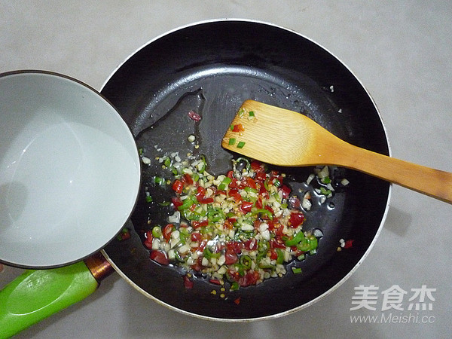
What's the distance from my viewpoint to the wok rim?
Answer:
407 millimeters
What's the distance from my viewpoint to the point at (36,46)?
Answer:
495 millimeters
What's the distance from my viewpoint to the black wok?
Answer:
479 millimeters
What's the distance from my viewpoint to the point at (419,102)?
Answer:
510 millimeters
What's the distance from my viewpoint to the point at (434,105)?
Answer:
510 millimeters
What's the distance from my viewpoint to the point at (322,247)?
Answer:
451 millimeters
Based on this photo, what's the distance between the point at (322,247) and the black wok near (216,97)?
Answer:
188 millimeters
